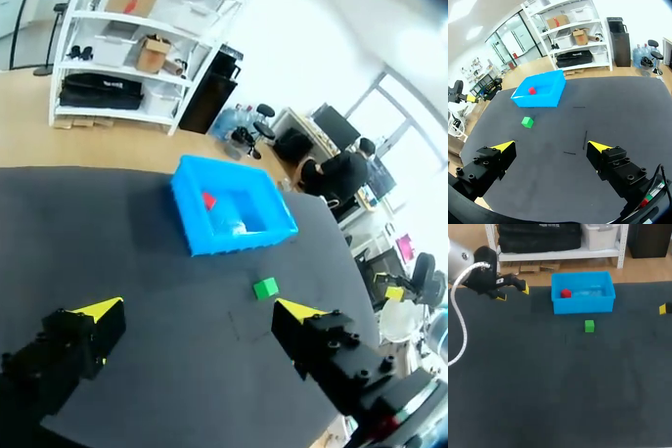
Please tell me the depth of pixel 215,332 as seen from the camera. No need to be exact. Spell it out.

Two hundred seventy-four millimetres.

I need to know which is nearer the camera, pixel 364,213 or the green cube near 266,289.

The green cube near 266,289.

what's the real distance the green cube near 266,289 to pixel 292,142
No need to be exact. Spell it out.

Two thousand seven hundred sixty-nine millimetres.

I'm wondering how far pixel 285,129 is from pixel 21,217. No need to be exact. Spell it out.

Three thousand ninety-three millimetres.

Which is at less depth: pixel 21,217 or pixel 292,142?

Pixel 21,217.

